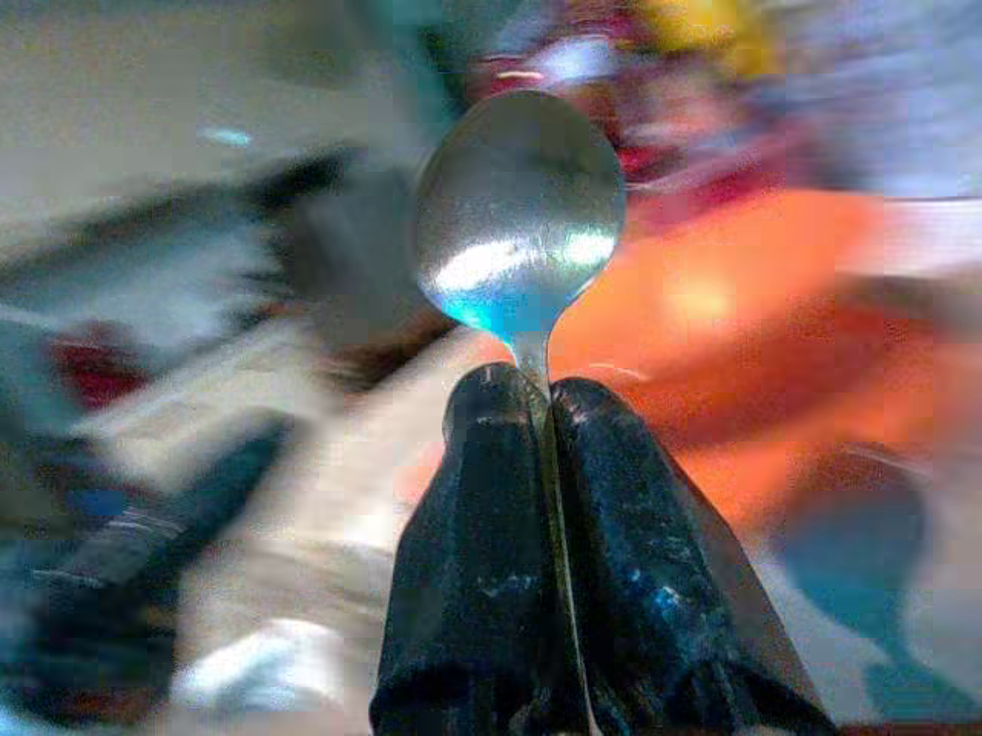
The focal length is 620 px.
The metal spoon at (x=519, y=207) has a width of four centimetres.
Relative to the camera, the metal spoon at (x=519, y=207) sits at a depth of twelve centimetres.
